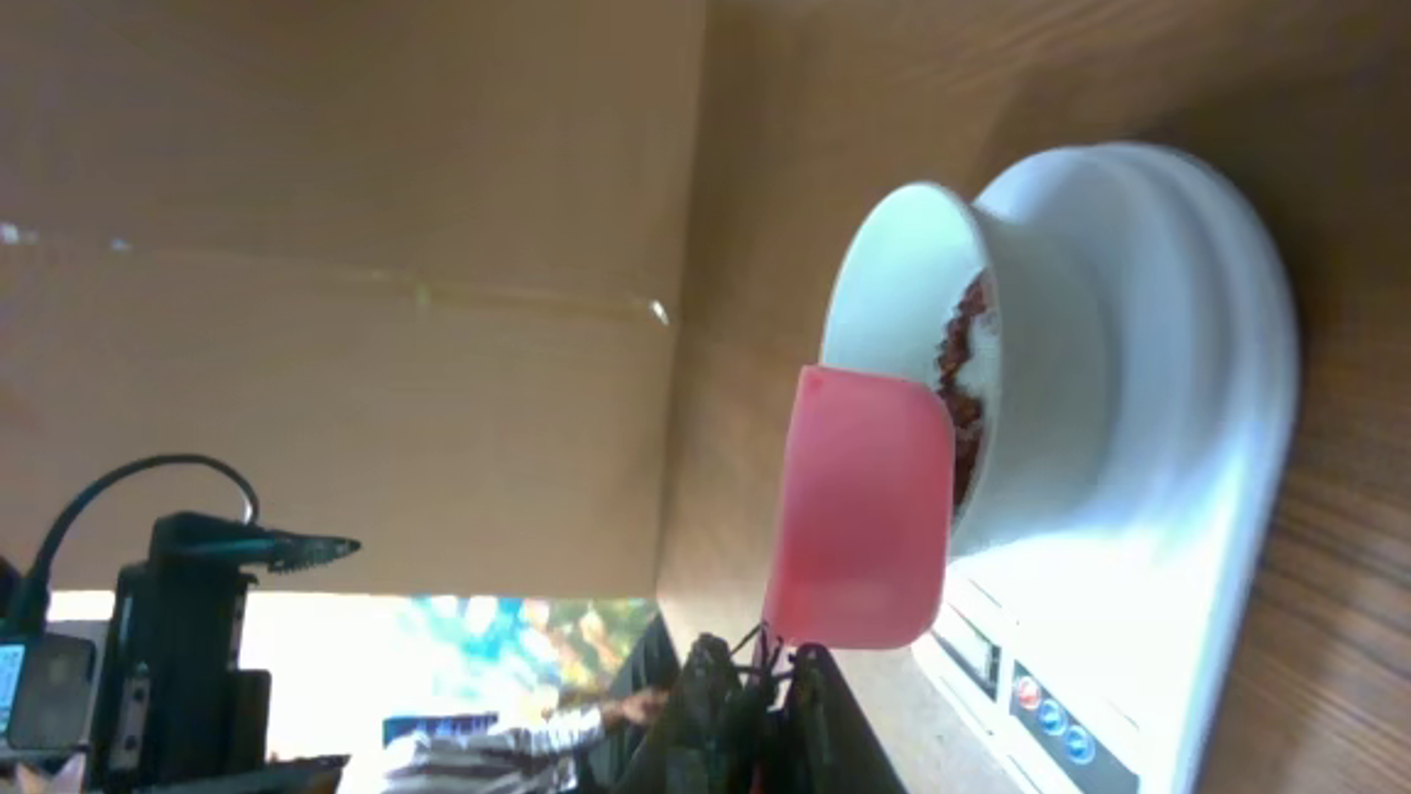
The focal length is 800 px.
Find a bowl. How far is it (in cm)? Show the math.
Position in the image: (927, 241)
Endpoints: (879, 205), (1081, 503)
Size in the image = √((1081 − 879)² + (503 − 205)²) = 360 px
Real size ≈ 11.2 cm
Distance from the camera = focal length × real size ÷ size in the image = 800 × 11.2 ÷ 360 = 24.9 cm
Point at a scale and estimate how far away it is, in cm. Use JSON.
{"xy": [1074, 648], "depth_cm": 25.3}
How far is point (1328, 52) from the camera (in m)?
0.206
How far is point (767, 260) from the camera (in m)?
0.682
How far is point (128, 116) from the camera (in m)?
0.867
